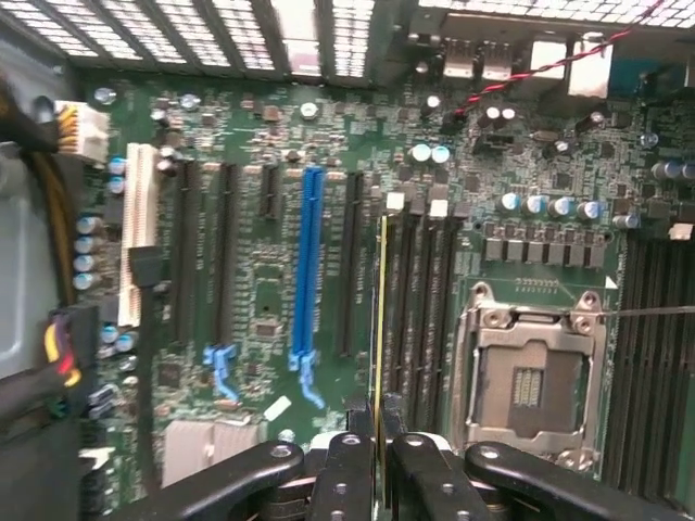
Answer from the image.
sensor-to-point at [143, 99] distance - 21.0 centimetres
the point at [580, 101] ↔ the point at [143, 99] distance - 20.7 centimetres
the point at [63, 246] camera range - 20.3 centimetres
distance camera to the point at [515, 165] - 21.4 centimetres
the point at [422, 204] z distance from camera - 19.6 centimetres
depth to the point at [450, 399] - 21.8 centimetres
the point at [450, 399]–the point at [515, 165] distance - 12.3 centimetres
the point at [502, 267] z-depth - 21.6 centimetres
